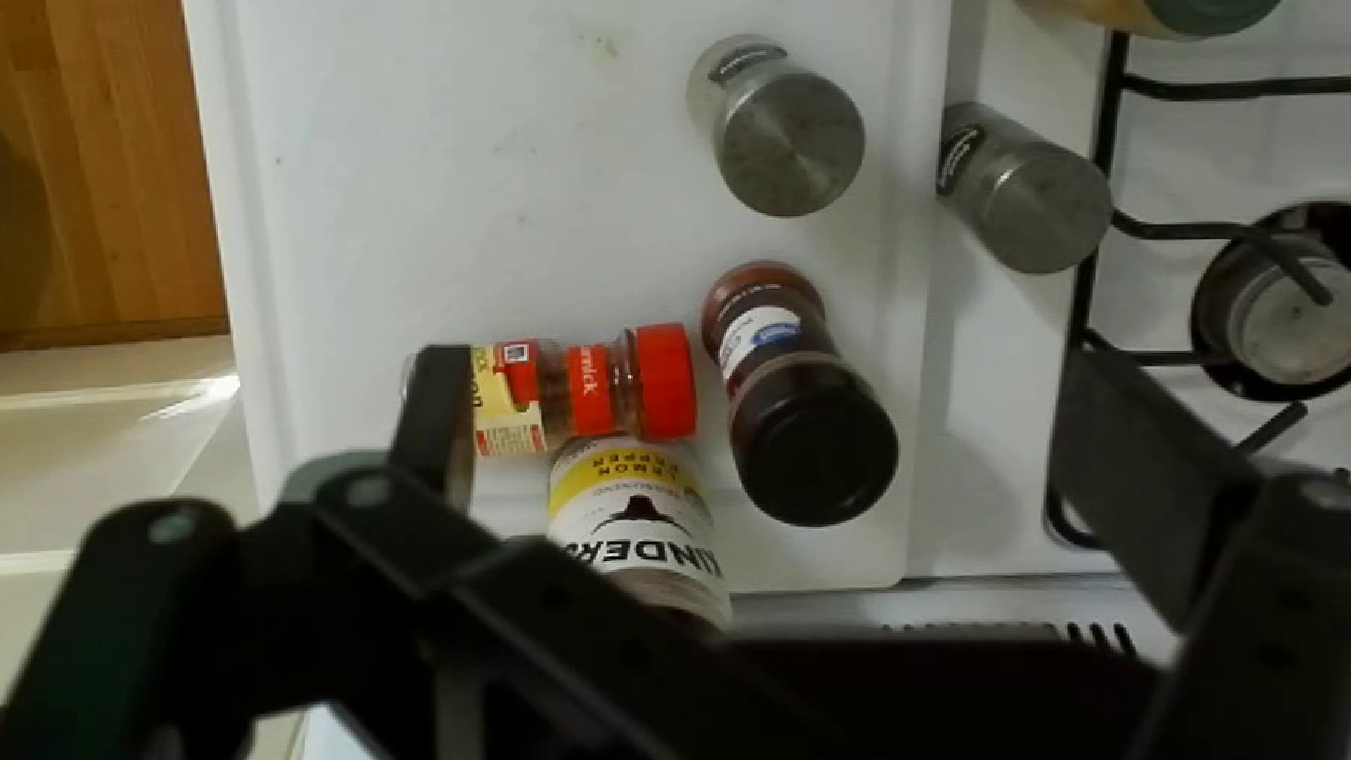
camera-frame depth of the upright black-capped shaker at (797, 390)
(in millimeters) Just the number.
335
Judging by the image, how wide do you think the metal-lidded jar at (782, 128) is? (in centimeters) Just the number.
4.2
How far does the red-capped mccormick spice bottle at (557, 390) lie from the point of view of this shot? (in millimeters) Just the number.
411
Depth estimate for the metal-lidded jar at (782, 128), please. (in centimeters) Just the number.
32.6
